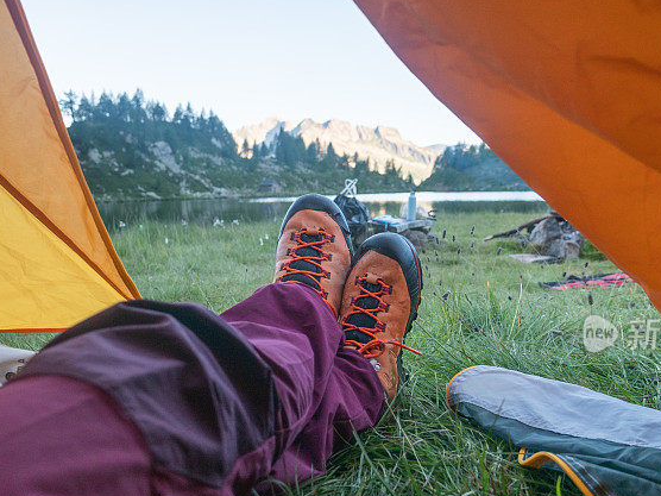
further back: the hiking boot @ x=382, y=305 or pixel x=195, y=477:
The hiking boot @ x=382, y=305.
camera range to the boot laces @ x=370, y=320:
32.9 in.
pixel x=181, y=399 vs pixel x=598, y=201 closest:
Pixel x=181, y=399.
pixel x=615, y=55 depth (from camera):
19.7 in.
